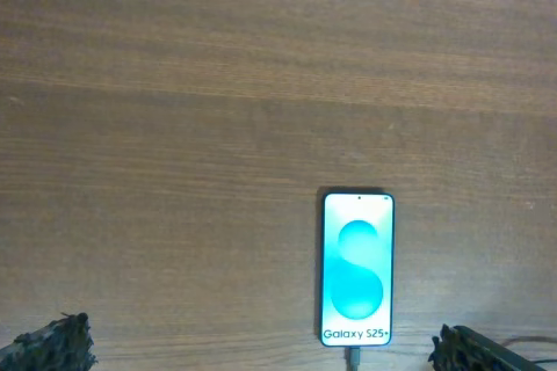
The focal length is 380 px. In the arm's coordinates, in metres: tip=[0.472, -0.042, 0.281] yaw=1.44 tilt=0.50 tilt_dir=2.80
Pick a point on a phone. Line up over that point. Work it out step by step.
Phone: pixel (356, 278)
Where the gripper would land: (237, 253)
Offset right in the picture: about 0.122 m
Offset up in the picture: about -0.025 m
Picture right, in the arm's axes = (cos(yaw), sin(yaw)) = (cos(1.44), sin(1.44)) = (0.130, 0.991)
Picture up, in the arm's axes = (-sin(yaw), cos(yaw)) = (-0.991, 0.130)
Move = offset right * picture right + offset up * picture up = 0.122 * (0.130, 0.991) + (-0.025) * (-0.991, 0.130) = (0.041, 0.118) m
Goal = tip + move = (0.472, -0.042) + (0.041, 0.118) = (0.513, 0.076) m
Length of the move = sqrt(0.041^2 + 0.118^2) = 0.125 m
Lined up to begin with (within 0.02 m)? 0.125 >= 0.02, so no
